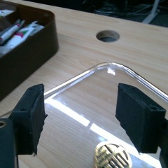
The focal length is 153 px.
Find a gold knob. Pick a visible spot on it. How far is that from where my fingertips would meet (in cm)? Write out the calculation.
Where the fingertips would meet: pixel (79, 92), depth ≈ 11.2 cm
Gold knob: pixel (113, 155), depth ≈ 14.3 cm
Forward = object depth - fingertip depth = 14.3 - 11.2 = 3.1 cm
Right of the fingertips ≈ 3.4 cm
Down from the fingertips ≈ 6.1 cm
Distance = √(forward² + right² + down²) = √(3.1² + 3.4² + 6.1²) = 7.6 cm
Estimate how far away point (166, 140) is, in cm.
6.5
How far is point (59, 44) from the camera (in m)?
0.322
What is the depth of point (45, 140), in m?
0.186
